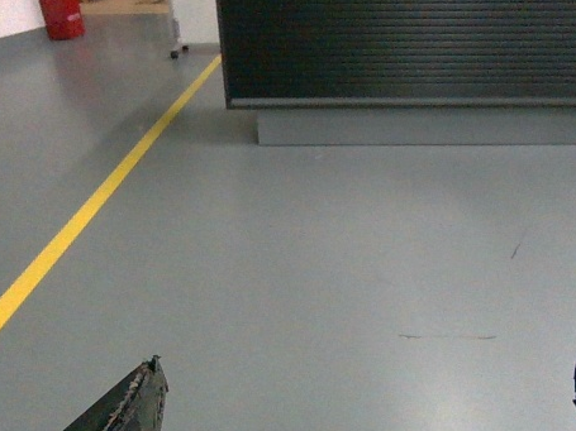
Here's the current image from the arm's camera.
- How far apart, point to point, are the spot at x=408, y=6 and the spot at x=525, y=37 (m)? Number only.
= 0.40
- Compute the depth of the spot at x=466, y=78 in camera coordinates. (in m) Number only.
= 1.68
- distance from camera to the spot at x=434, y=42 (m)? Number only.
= 1.64
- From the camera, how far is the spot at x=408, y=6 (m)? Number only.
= 1.60
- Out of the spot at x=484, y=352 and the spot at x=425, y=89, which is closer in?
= spot at x=484, y=352
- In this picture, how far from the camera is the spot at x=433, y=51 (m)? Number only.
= 1.65
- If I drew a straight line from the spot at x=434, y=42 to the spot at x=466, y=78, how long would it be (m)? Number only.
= 0.16
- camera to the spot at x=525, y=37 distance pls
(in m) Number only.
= 1.62
